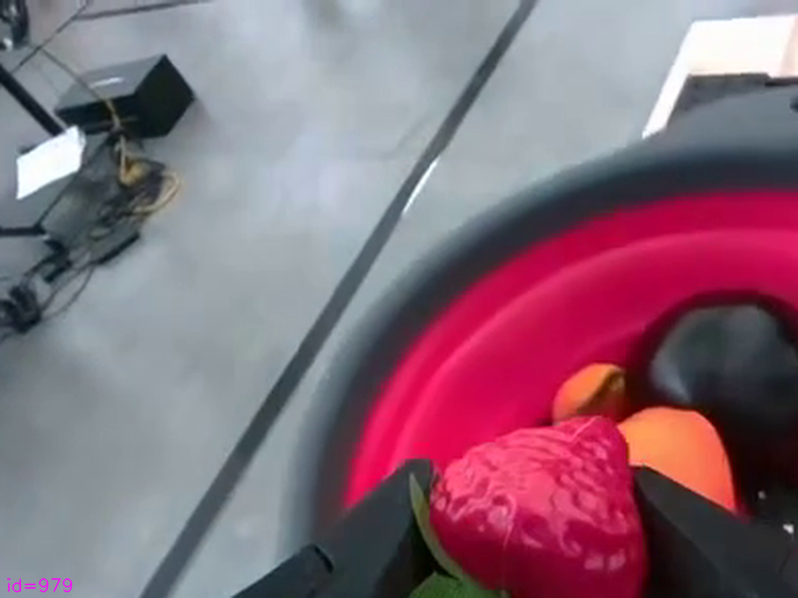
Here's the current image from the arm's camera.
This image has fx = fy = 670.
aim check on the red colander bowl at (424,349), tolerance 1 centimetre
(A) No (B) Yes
(A) No
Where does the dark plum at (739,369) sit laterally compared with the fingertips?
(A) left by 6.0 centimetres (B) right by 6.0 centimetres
(B) right by 6.0 centimetres
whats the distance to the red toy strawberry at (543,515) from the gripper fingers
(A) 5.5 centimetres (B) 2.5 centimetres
(B) 2.5 centimetres
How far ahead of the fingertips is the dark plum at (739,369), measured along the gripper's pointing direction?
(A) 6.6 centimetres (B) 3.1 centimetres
(A) 6.6 centimetres
